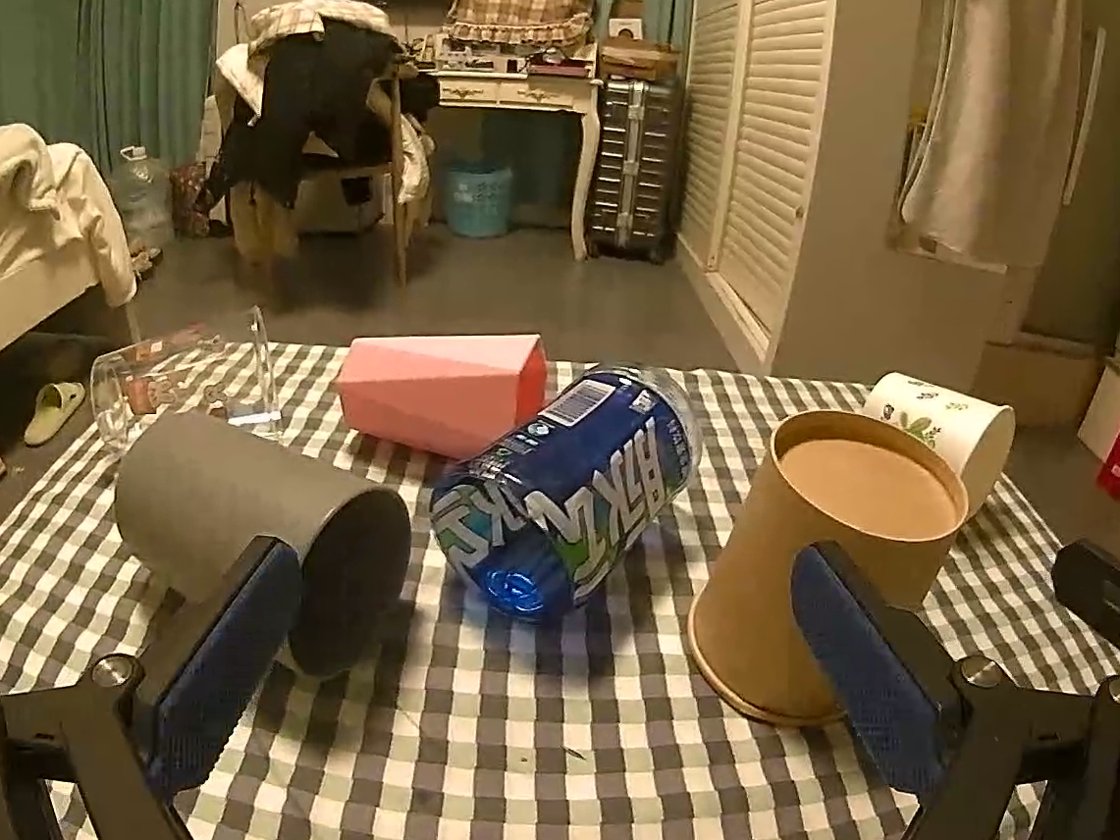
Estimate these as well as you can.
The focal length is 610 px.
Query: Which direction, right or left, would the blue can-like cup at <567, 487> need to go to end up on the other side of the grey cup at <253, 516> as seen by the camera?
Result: left
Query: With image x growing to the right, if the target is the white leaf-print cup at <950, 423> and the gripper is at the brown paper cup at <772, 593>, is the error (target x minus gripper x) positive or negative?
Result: positive
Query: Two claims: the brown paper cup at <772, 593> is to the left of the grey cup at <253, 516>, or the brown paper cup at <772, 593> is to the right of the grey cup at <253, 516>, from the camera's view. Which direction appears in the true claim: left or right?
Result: right
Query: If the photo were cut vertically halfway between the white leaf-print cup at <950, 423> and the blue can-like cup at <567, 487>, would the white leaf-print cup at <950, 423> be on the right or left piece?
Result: right
